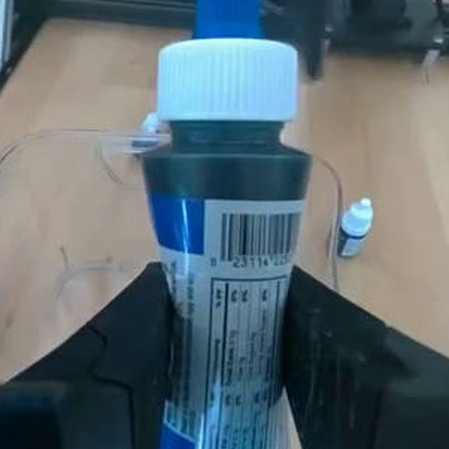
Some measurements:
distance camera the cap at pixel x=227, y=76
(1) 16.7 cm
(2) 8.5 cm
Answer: (2)
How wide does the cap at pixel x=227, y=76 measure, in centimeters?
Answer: 1.4 cm
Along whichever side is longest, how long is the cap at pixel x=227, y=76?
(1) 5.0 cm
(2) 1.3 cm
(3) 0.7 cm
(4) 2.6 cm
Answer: (4)
